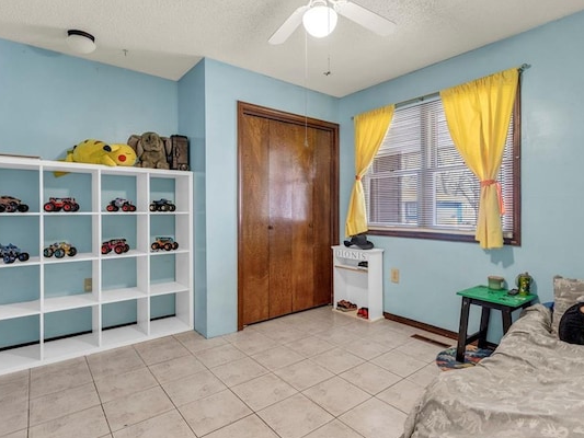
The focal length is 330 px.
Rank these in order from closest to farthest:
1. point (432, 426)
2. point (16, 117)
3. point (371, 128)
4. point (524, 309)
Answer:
point (432, 426)
point (524, 309)
point (16, 117)
point (371, 128)

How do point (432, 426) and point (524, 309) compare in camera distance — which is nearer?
point (432, 426)

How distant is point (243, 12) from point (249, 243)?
2.10 metres

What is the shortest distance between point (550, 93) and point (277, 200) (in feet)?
8.62

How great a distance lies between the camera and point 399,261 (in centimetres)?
349

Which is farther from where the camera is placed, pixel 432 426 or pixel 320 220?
pixel 320 220

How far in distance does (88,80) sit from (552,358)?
4.21 meters

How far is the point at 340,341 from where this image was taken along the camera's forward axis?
3.05 m

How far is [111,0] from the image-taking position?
2.29 metres

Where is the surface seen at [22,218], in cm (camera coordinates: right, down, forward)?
(-231, -1, 295)

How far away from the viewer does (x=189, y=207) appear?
3405 millimetres

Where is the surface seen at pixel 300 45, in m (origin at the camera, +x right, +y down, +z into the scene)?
(0.08, -1.53, 2.85)

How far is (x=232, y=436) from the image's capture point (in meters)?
1.81

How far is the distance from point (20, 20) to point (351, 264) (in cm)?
375

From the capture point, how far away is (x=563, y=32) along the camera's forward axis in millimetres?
2287

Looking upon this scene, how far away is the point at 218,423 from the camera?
76.0 inches

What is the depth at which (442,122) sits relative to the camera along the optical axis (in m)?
3.12

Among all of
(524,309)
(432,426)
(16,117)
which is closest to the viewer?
(432,426)

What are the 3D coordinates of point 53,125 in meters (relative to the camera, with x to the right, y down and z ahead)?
(-2.16, -0.85, 3.09)

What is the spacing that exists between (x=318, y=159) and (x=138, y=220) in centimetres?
214

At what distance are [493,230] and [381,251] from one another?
4.14ft

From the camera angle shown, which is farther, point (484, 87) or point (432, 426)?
point (484, 87)

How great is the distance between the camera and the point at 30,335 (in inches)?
119
